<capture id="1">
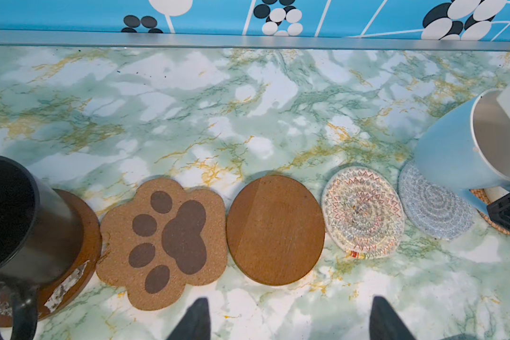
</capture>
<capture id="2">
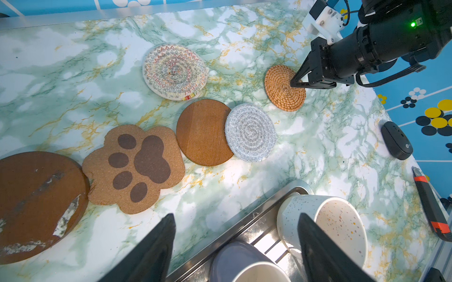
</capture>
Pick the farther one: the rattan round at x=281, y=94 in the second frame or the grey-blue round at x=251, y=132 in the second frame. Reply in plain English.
The rattan round is more distant.

